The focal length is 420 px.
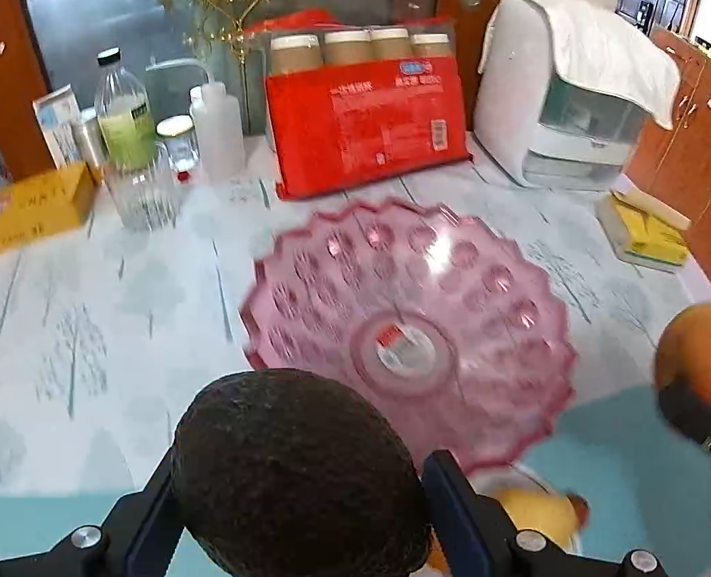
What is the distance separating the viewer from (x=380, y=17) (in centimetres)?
56.1

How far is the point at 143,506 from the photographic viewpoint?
0.07m

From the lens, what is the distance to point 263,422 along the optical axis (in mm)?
78

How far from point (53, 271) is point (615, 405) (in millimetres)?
652

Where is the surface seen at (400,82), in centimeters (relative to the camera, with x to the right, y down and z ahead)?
(6.2, -25.7, 47.3)

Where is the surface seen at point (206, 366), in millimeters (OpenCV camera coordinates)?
(-131, 67, 348)

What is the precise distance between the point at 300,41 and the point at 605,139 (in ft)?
1.46

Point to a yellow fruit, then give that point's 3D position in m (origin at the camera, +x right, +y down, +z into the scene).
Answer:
(536, 515), at (0.127, 0.145, 0.230)

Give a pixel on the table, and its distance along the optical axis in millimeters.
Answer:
(49,325), 358 millimeters

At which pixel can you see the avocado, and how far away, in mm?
[299,481], 71 mm

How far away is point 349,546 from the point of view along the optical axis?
0.07 m

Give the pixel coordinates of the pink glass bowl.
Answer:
(407, 325)

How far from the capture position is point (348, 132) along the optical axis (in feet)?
1.54

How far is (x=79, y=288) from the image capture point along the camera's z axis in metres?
0.39

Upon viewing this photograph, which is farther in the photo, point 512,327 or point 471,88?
point 471,88

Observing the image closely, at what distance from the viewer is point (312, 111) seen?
43.9cm

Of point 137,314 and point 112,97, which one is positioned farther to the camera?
point 112,97

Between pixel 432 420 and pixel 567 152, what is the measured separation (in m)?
0.43

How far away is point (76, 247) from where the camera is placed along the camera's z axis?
436 millimetres

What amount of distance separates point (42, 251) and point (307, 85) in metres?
0.39

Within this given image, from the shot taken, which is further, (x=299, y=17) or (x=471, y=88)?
(x=471, y=88)
